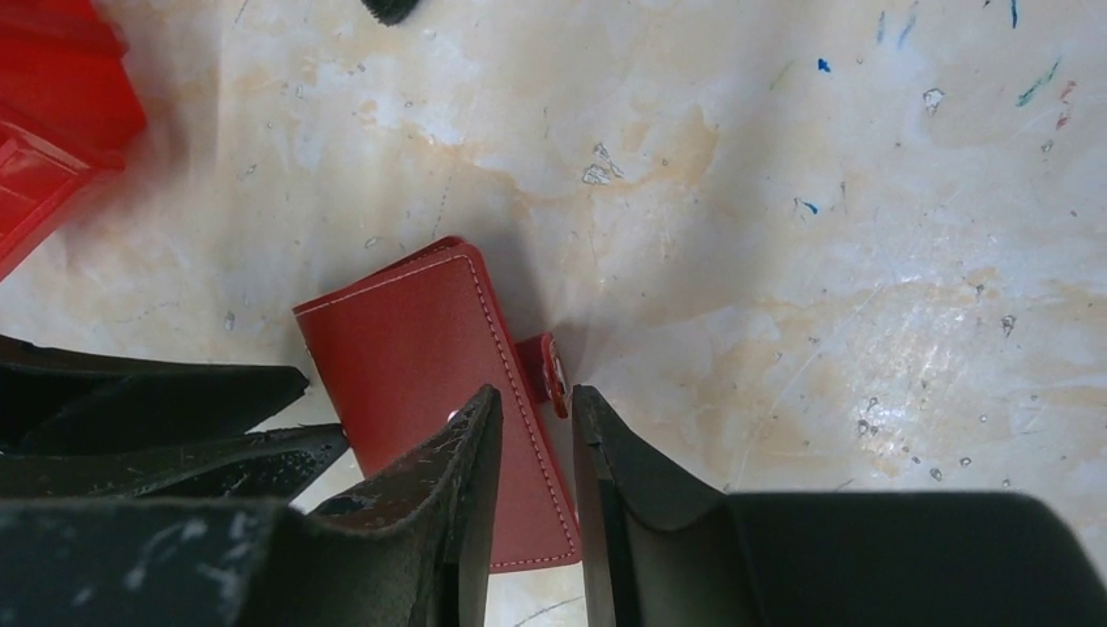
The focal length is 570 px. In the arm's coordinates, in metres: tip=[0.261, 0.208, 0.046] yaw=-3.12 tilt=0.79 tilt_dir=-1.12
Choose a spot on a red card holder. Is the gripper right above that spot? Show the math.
Red card holder: at (405, 333)
Going straight down, the gripper lands at: (581, 365)
Error right in the image ≈ -0.050 m
Error up in the image ≈ 0.011 m
Image right, in the arm's axes = (cos(yaw), sin(yaw)) = (cos(-3.12), sin(-3.12)) = (-1.000, -0.022)
Image up, in the arm's axes = (-sin(yaw), cos(yaw)) = (0.022, -1.000)
Move = error right × image right + error up × image up = -0.050 × (-1.000, -0.022) + 0.011 × (0.022, -1.000) = (0.050, -0.010) m
Goal = tip + move = (0.261, 0.208) + (0.050, -0.010) = (0.311, 0.198) m
Distance to move = √(0.050² + (-0.010)²) = 0.051 m
Lined up (within 0.02 m)? 0.051 ≥ 0.02, so no
